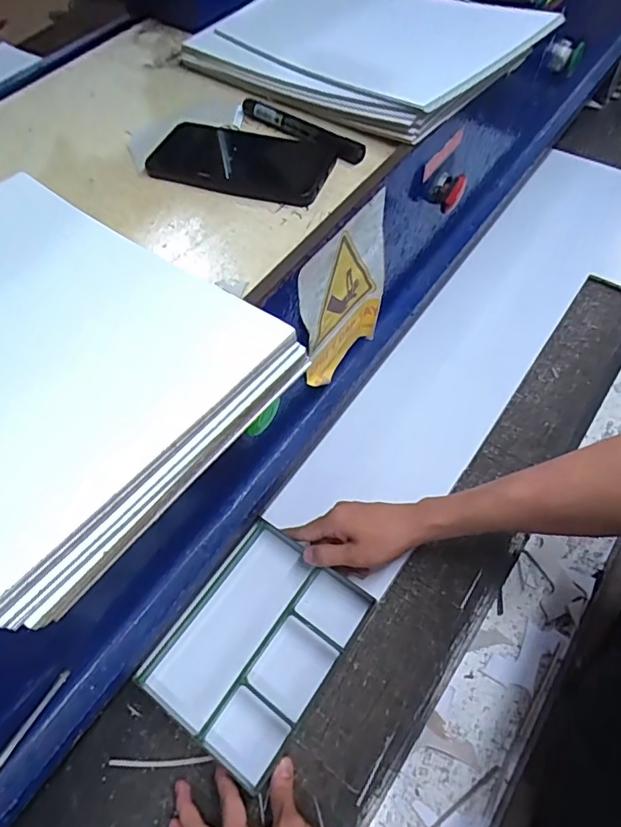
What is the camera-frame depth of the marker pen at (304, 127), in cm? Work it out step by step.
Edge pixels: (241, 106), (364, 157)
Actual size parallel to the image plane: about 12.5 cm
Size in pixels = sqrt((364 - 241)^2 + (157 - 106)^2) = 133 px
Focal length: about 520 px
Distance from the camera = focal length * actual size / size in pixels = 520 * 12.5 / 133 = 48.9 cm
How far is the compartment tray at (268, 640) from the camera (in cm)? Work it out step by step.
Edge pixels: (328, 570), (202, 746)
Actual size parallel to the image plane: about 22.9 cm
Size in pixels = sqrt((328 - 202)^2 + (746 - 570)^2) = 216 px
Distance from the camera = focal length * actual size / size in pixels = 520 * 22.9 / 216 = 55.1 cm
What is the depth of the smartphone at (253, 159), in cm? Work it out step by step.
Edge pixels: (153, 150), (327, 180)
Actual size parallel to the image plane: about 15.7 cm
Size in pixels = sqrt((327 - 153)^2 + (180 - 150)^2) = 177 px
Distance from the camera = focal length * actual size / size in pixels = 520 * 15.7 / 177 = 46.1 cm
